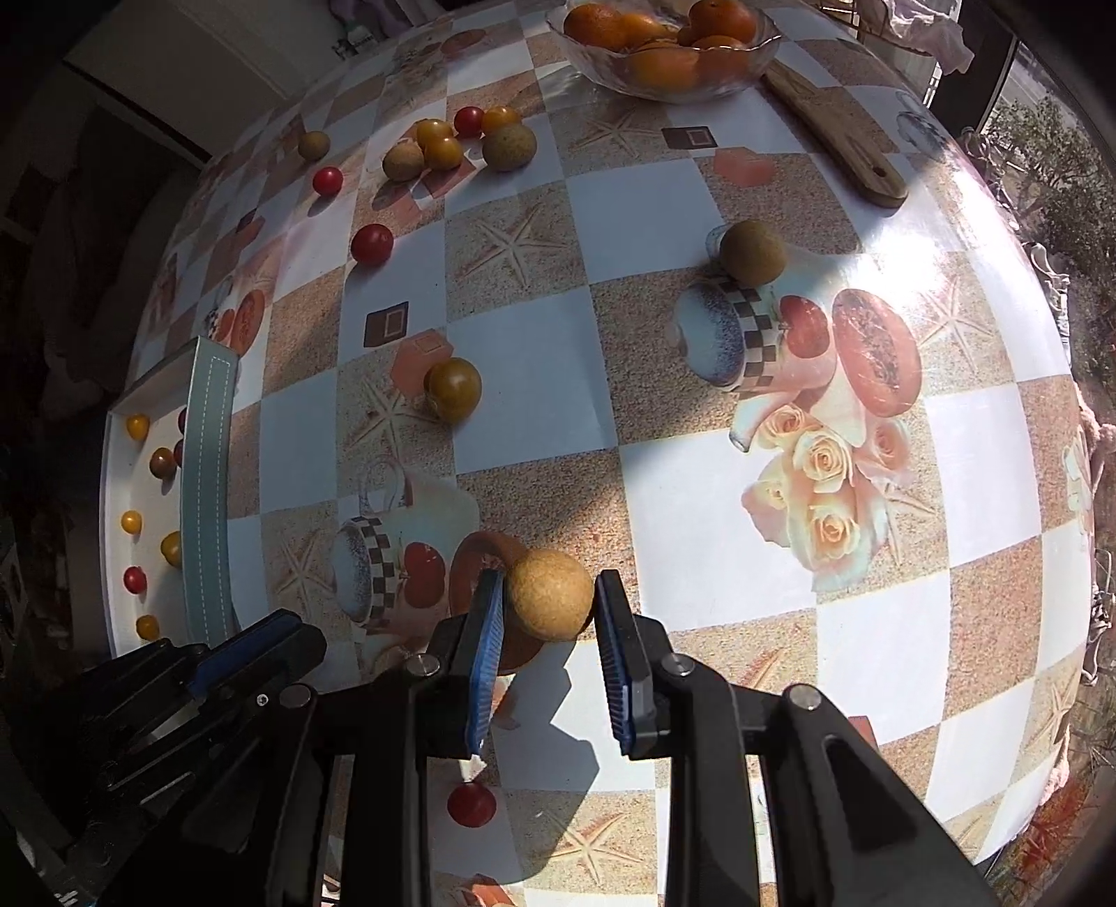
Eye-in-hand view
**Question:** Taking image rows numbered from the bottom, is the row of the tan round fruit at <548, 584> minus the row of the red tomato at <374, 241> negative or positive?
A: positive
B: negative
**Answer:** B

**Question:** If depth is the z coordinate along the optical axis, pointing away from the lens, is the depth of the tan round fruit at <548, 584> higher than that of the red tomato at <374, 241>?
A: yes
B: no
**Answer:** B

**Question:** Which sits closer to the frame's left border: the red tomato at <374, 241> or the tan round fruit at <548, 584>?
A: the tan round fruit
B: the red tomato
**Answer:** B

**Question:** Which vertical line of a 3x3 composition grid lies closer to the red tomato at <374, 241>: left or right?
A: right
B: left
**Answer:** B

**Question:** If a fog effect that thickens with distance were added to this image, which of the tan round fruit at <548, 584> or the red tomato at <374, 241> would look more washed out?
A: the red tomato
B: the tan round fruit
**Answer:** A

